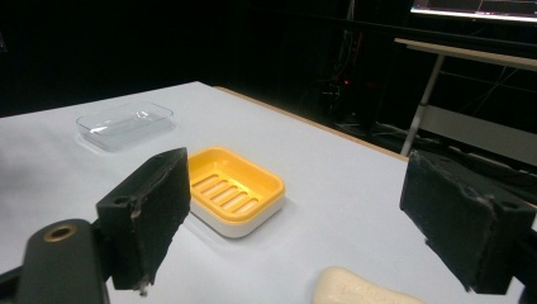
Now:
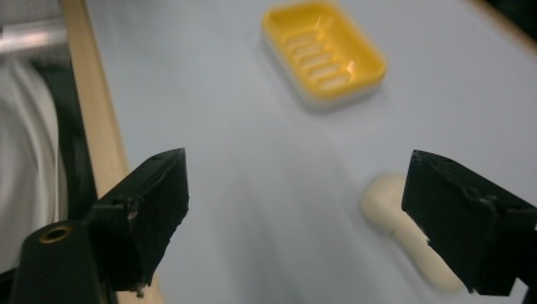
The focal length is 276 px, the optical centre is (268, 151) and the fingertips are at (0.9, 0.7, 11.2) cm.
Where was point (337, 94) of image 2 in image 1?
[252, 214]
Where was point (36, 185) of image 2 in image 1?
out of view
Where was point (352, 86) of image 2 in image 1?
[263, 205]
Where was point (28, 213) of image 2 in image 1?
out of view
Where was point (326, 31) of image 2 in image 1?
[224, 171]
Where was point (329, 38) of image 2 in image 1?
[229, 176]
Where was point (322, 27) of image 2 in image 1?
[220, 169]
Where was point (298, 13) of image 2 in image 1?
[196, 163]
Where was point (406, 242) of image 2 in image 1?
out of view
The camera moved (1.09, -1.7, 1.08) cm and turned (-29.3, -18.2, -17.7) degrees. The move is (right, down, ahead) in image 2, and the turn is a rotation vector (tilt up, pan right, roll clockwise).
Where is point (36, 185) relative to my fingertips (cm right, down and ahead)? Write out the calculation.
Same point in image 1: out of view, so can't triangulate
Estimated depth ≈ 23.2 cm
Right of the camera ≈ -19.7 cm
Down from the camera ≈ 2.9 cm
From the fingertips = (right, down, depth) − fingertips = (-19.7, 2.9, 23.2) − (0.9, 0.7, 11.2) = (-20.6, 2.2, 12.0) cm
Between the fingers? no
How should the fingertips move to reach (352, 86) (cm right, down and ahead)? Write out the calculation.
Same point in image 1: (263, 205)
Lens distortion: small
Without the rotation = (263, 205) rotated by (29.3, 18.2, 17.7) degrees = (361, 71)
Shift in y = 71 − 86 = -15 px
Pixels from centre = 71 − 151 = -80 px
Depth = (focal length × move down − pixels from centre × move ahead) / shift = (276 × (-1.7) − (-80) × 1.08) / (-15) = (-469.2 − (-86.4)) / (-15) = -382.8 / (-15) = 25.5 cm
Right of the camera = (x − centre x) × depth / focal length = (352 − 268) × 25.5 / 276 = 7.8 cm
Down from the camera = (y − centre y) × depth / focal length = (86 − 151) × 25.5 / 276 = -6.0 cm
From the fingertips = (right, down, depth) − fingertips = (7.8, -6.0, 25.5) − (0.9, 0.7, 11.2) = (6.9, -6.7, 14.3) cm
Between the fingers? no
